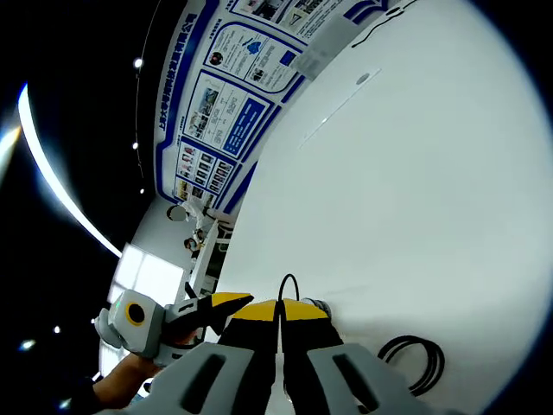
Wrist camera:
camera depth of point [302, 182]: 340 millimeters.
3D dist point [144, 249] to point [219, 245]: 2692 millimeters.
camera depth of point [219, 245]: 2079 millimeters.
direct distance point [274, 273]–point [302, 182]: 173 millimeters.
range point [325, 259] to point [126, 258]: 4556 millimeters.
nearer item, point [274, 273] vs point [144, 249]: Point [274, 273].
